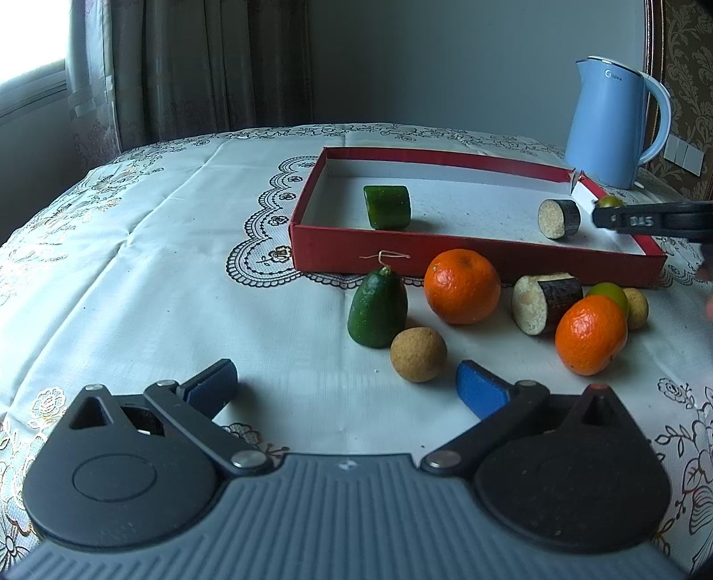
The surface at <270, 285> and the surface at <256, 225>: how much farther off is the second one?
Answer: 64 mm
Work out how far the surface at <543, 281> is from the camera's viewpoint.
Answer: 164 mm
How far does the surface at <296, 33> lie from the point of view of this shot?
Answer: 1025 mm
